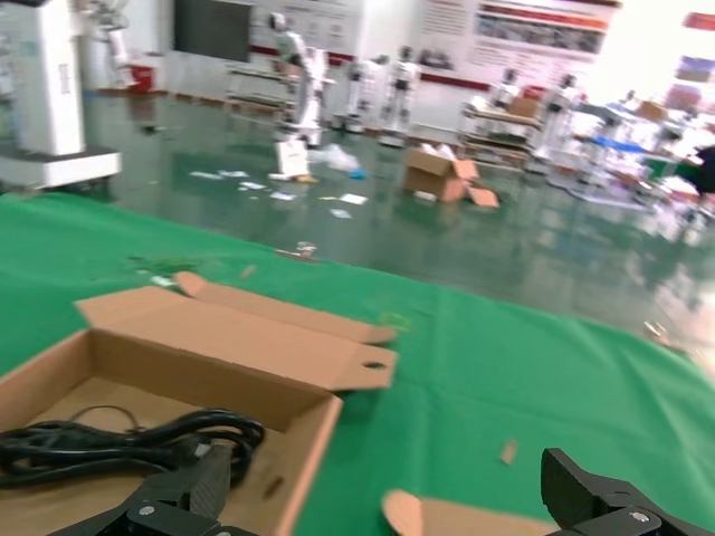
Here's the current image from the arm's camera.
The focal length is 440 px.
Could you estimate how far point [16, 396] is from the camera?

34 centimeters.

Where along the depth axis is point [674, 120], counting from the camera?

485 centimeters.

Now find how far point [139, 69] is from point [54, 333].

676 centimeters.

When you look at this photo, can you tell me which of the two, point [431, 242] or point [611, 178], is positioned farther away from the camera that took it?

Point [611, 178].

How far from the camera would you say point [54, 333] is?

46 centimeters.

Is point [445, 200] more in the foreground than point [139, 69]?

Yes.

how far is it point [674, 120] to point [611, 178]

88 centimeters.

